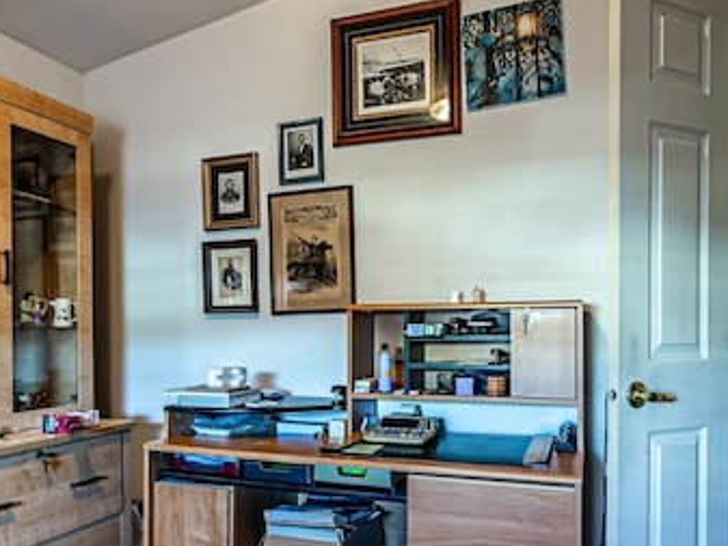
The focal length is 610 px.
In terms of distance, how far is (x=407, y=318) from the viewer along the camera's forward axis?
7.14ft

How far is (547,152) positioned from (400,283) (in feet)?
2.40

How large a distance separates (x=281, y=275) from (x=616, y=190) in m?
1.43

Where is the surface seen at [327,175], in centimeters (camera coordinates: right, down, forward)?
(-15, -39, 256)

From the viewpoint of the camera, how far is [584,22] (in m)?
2.20

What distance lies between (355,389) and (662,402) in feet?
3.33

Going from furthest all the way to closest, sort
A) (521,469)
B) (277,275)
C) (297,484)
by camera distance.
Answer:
(277,275) → (297,484) → (521,469)

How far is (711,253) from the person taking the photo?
1.73 m

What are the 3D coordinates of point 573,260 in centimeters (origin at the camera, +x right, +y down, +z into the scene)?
(75, -4, 216)

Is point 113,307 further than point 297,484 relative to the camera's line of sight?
Yes

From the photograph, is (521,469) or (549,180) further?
(549,180)

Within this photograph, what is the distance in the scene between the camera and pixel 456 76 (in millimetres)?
2375

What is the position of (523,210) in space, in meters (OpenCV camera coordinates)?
(0.59, -0.22, 2.25)

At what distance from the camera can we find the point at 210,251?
2.76 m

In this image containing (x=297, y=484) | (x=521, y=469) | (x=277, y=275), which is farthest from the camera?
(x=277, y=275)

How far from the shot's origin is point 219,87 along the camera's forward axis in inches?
110

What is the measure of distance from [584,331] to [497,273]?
39cm

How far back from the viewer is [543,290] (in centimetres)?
219

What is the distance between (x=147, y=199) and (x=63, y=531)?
1490mm

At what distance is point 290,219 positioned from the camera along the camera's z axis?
260 cm

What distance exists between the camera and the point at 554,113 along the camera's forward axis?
223 centimetres

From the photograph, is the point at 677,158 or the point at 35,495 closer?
the point at 677,158

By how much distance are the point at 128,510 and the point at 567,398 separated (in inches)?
71.4
